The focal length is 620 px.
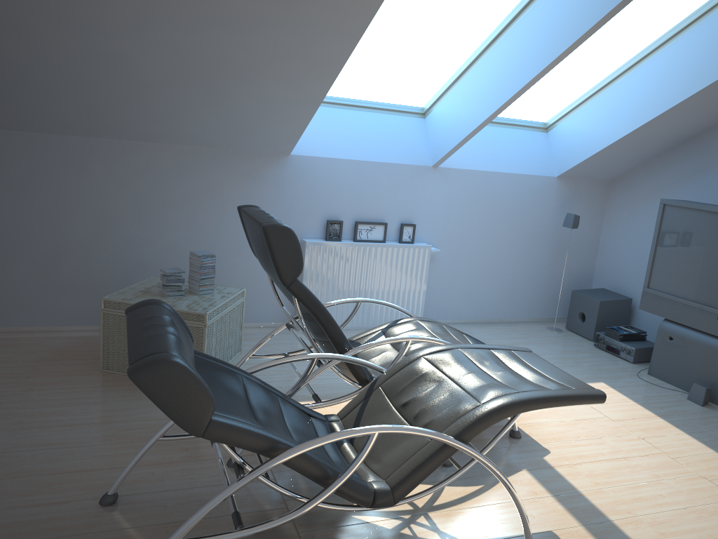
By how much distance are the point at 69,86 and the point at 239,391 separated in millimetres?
2514

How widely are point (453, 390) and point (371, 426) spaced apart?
2.06ft

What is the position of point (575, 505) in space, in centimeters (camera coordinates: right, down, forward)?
(109, 119, 313)

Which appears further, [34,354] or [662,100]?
[662,100]

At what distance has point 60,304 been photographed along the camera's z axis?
4.80 meters

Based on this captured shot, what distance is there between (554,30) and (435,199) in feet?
6.49

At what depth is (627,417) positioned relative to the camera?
4.27 meters

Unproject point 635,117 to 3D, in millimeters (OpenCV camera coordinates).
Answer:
(2326, -1276, 5228)

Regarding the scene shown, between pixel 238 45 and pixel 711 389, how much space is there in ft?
13.5

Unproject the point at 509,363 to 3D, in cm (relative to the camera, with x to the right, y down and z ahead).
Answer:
(74, 47, 307)

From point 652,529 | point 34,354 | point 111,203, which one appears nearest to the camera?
point 652,529

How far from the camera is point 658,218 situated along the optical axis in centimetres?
516

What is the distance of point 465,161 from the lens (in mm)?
5807

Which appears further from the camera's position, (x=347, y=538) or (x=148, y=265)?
(x=148, y=265)

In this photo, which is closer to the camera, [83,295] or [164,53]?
[164,53]

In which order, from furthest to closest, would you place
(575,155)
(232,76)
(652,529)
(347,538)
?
(575,155) → (232,76) → (652,529) → (347,538)

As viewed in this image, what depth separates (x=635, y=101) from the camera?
523 centimetres

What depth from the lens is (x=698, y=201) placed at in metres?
5.44

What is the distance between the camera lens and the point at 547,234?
6281mm

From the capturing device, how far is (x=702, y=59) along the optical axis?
4640 millimetres

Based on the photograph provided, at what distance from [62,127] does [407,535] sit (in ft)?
11.8

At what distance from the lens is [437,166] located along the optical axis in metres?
5.66

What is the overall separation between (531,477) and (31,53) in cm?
368
